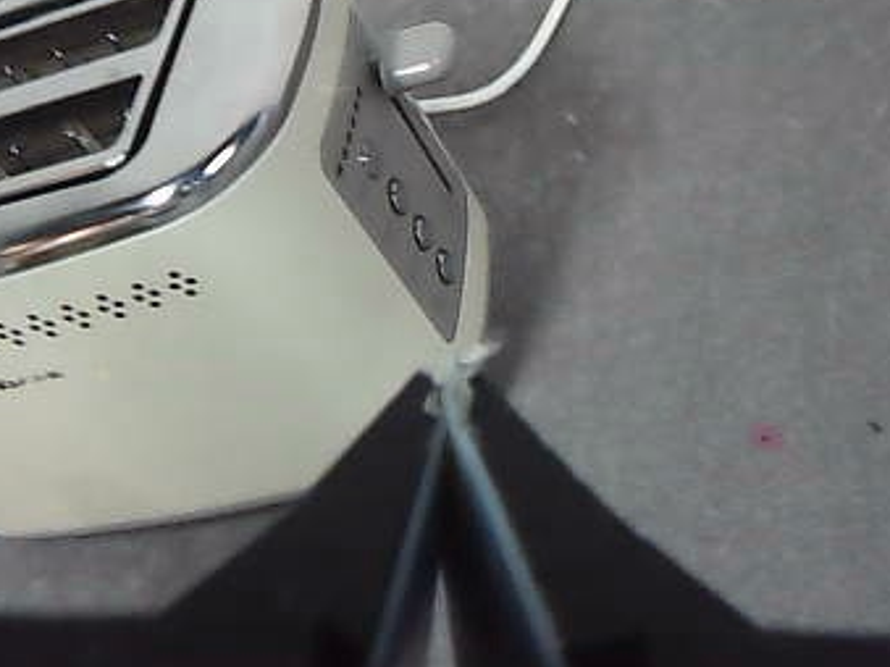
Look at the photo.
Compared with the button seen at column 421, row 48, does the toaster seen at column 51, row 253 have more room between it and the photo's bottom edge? No.
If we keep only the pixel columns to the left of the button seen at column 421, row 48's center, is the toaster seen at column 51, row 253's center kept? Yes.
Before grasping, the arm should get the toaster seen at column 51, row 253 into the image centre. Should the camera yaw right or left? Left.
